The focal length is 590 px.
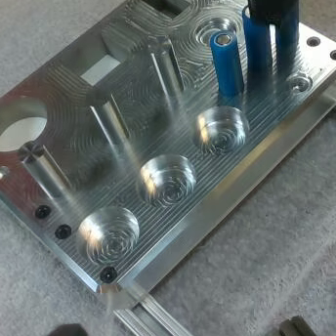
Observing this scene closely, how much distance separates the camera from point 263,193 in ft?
1.380

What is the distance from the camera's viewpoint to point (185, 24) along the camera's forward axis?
45.0cm

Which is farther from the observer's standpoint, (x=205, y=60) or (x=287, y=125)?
(x=205, y=60)

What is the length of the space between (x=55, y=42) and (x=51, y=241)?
235 mm

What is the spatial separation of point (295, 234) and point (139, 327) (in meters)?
0.120

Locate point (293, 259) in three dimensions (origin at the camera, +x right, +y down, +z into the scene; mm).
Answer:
(83, 61, 390)

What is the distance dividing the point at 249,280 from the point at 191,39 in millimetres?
181

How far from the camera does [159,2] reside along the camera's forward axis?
478mm

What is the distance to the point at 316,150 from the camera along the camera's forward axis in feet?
1.413

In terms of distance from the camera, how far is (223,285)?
1.282ft

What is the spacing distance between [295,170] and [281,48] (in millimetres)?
88

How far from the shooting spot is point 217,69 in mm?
389

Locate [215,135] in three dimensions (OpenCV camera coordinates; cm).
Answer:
(3.1, -2.2, 39.4)

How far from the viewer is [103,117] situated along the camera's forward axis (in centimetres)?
37.9

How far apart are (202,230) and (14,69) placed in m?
0.252

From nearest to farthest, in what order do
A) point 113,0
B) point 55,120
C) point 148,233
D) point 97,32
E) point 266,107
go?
point 148,233 → point 266,107 → point 55,120 → point 97,32 → point 113,0

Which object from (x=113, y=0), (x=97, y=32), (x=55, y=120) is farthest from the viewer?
(x=113, y=0)

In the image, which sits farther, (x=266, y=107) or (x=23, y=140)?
(x=23, y=140)

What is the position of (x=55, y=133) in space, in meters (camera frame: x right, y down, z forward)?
(-0.076, -0.024, 0.418)

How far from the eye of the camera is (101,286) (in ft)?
1.153

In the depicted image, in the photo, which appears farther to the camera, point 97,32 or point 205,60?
point 97,32

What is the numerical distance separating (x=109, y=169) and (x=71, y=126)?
0.048 m

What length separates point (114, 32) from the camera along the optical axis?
459mm
